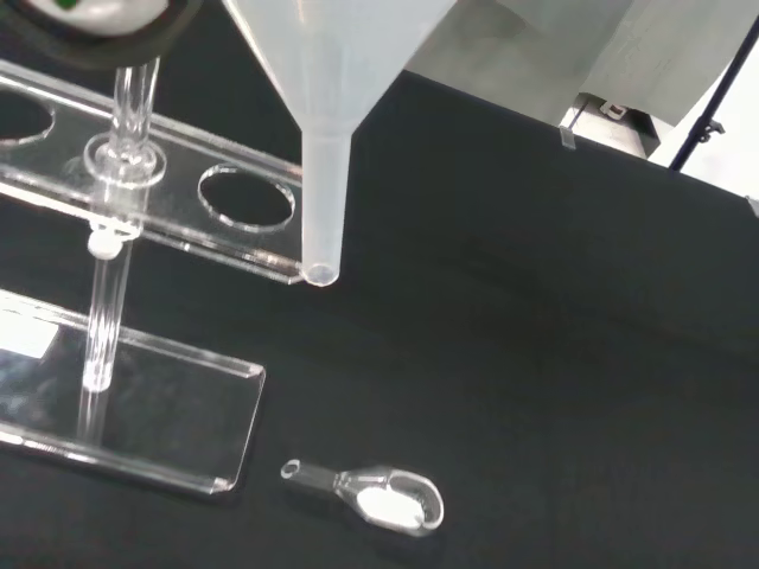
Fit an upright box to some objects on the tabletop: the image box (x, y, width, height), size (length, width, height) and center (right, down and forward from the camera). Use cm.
clear plastic scoop: [281, 460, 163, 77], [10.4, 2.6, 2.8], [-0.9, 13.1, 45.6] cm

